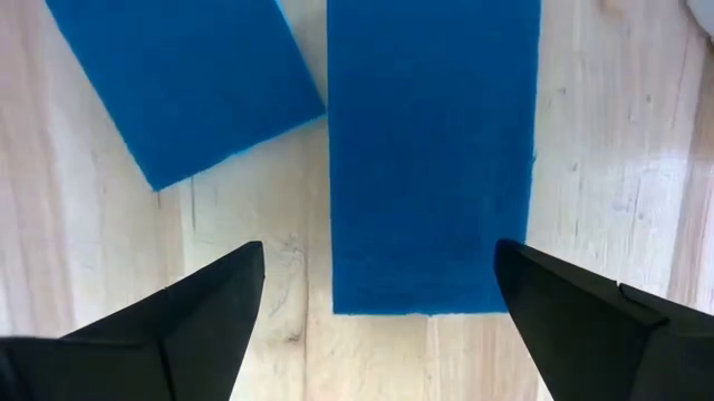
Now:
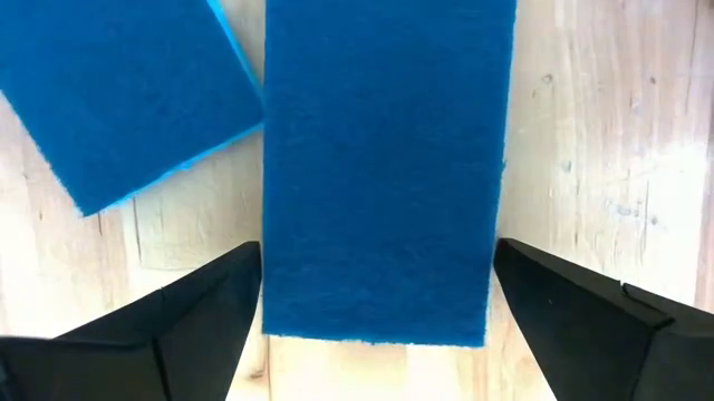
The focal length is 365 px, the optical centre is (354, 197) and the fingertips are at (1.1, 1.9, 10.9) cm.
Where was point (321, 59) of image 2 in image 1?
[379, 70]
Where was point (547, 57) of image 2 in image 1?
[562, 73]
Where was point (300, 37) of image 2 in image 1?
[362, 51]
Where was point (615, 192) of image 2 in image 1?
[611, 190]
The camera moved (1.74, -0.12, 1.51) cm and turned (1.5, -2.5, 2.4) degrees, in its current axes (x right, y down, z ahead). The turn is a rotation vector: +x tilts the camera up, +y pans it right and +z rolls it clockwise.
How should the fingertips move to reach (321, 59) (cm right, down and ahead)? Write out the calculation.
In image 1: (379, 70)
Lens distortion: small
Without the rotation = (379, 70) rotated by (-1.5, 2.5, -2.4) degrees = (390, 79)
Shift in x = 390 - 321 = 69 px
Pixels from centre = 390 - 354 = 36 px
Depth = (focal length * move right - pixels from centre * move ahead) / shift = (365 * 1.74 - 36 * 1.51) / 69 = (635.1 - 54.36) / 69 = 580.74 / 69 = 8.4 cm
Right of the camera = (x - centre x) * depth / focal length = (321 - 354) * 8.4 / 365 = -0.8 cm
Down from the camera = (y - centre y) * depth / focal length = (59 - 197) * 8.4 / 365 = -3.2 cm
From the fingertips = (right, down, depth) - fingertips = (-0.8, -3.2, 8.4) - (1.1, 1.9, 10.9) = (-1.9, -5.1, -2.5) cm
Between the fingers? no
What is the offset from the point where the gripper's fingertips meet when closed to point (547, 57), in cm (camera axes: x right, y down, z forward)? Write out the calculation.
In image 1: (562, 73)
Lens distortion: small
Without the rotation = (562, 73) rotated by (-1.5, 2.5, -2.4) degrees = (576, 71)
Shift in x = 576 - 547 = 29 px
Pixels from centre = 576 - 354 = 222 px
Depth = (focal length * move right - pixels from centre * move ahead) / shift = (365 * 1.74 - 222 * 1.51) / 29 = (635.1 - 335.22) / 29 = 299.88 / 29 = 10.3 cm
Right of the camera = (x - centre x) * depth / focal length = (547 - 354) * 10.3 / 365 = 5.4 cm
Down from the camera = (y - centre y) * depth / focal length = (57 - 197) * 10.3 / 365 = -4.0 cm
From the fingertips = (right, down, depth) - fingertips = (5.4, -4.0, 10.3) - (1.1, 1.9, 10.9) = (4.3, -5.9, -0.6) cm
Between the fingers? no
